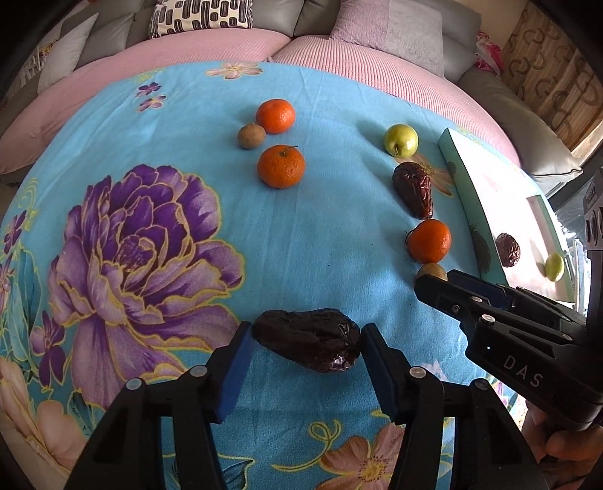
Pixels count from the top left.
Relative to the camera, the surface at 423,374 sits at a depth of 7 centimetres.
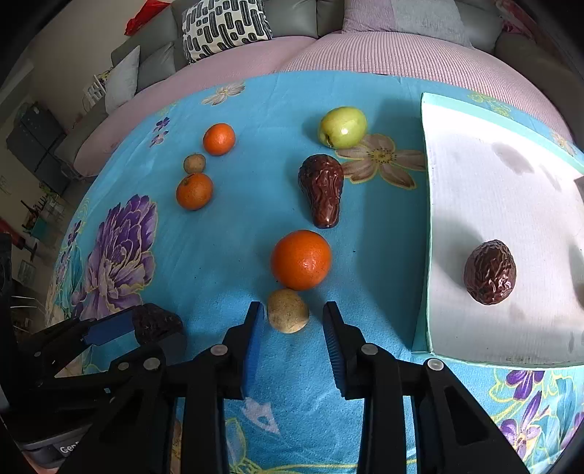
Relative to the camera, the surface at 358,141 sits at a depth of 18 centimetres.
